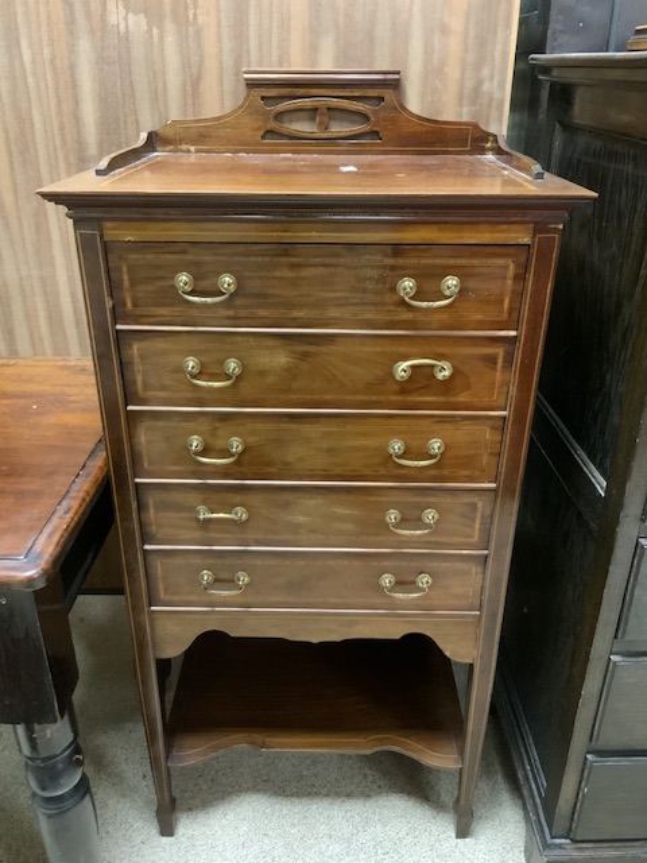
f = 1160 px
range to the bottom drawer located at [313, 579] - 5 feet.
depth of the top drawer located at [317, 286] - 4 feet.
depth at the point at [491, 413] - 5 feet.
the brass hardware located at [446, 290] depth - 4 feet.
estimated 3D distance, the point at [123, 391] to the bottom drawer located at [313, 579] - 1 foot.
